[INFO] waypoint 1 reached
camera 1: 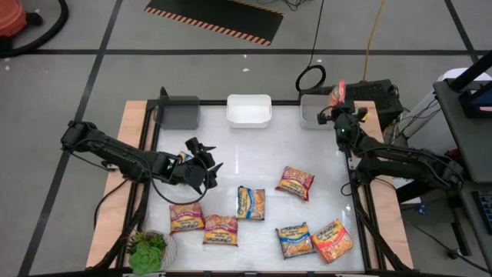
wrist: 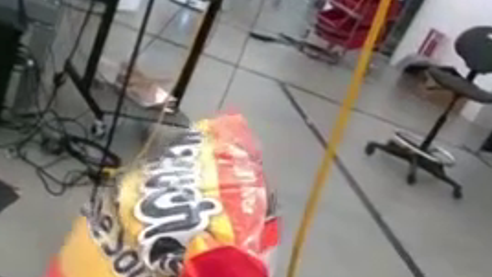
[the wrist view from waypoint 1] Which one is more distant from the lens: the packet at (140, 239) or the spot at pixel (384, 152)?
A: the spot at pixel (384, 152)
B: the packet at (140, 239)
A
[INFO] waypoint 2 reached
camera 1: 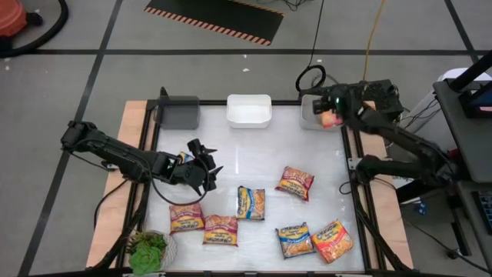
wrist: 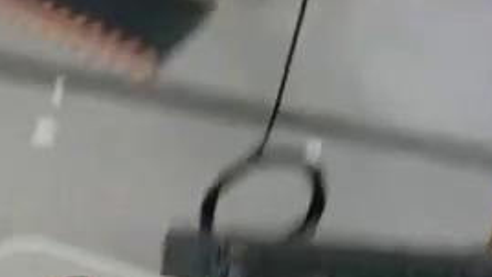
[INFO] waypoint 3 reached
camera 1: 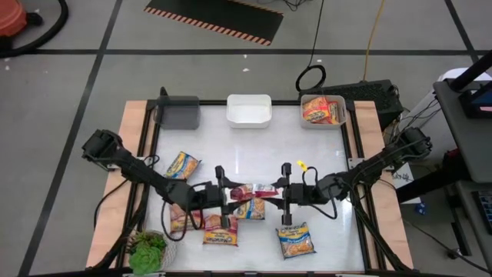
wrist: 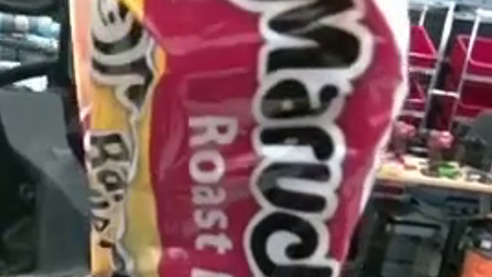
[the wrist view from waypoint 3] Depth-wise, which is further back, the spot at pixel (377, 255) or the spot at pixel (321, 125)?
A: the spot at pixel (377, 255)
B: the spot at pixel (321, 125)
A
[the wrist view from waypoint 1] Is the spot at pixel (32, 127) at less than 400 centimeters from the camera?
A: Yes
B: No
A
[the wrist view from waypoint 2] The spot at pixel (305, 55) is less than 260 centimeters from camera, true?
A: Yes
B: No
A
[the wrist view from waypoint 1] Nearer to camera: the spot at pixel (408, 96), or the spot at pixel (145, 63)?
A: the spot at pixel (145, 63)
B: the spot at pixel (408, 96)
A
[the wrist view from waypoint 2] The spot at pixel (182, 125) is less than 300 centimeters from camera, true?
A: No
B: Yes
B
